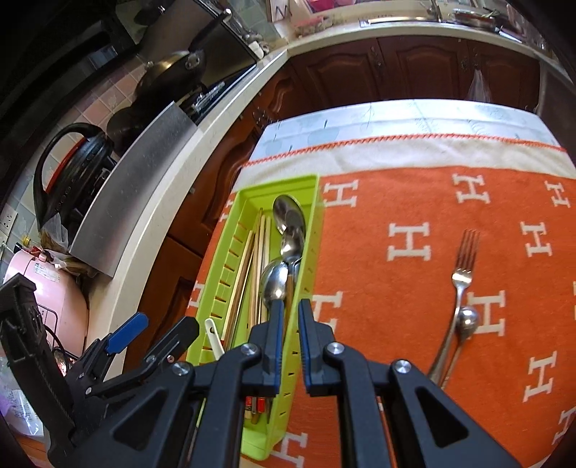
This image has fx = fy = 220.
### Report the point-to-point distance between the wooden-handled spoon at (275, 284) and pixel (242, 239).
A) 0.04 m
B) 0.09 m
B)

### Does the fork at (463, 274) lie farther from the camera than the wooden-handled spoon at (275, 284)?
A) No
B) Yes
A)

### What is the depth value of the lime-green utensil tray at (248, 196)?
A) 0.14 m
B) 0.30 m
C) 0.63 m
B)

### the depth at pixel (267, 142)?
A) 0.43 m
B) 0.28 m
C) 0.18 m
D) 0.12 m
A)

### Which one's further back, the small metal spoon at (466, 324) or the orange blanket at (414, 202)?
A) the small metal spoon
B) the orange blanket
B)

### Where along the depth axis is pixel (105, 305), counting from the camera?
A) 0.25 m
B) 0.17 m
A)

